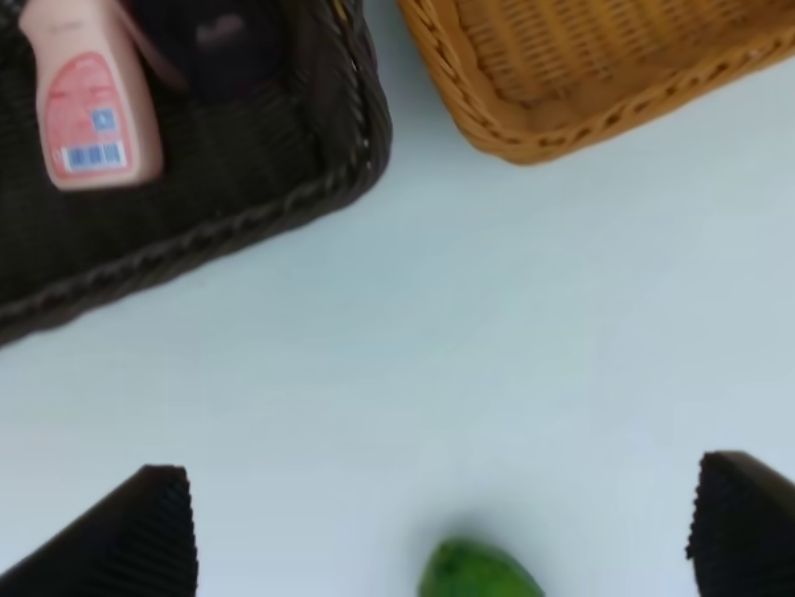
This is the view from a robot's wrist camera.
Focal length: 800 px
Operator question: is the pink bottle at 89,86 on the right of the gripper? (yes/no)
No

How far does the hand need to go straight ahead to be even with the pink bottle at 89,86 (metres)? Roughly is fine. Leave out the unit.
0.26

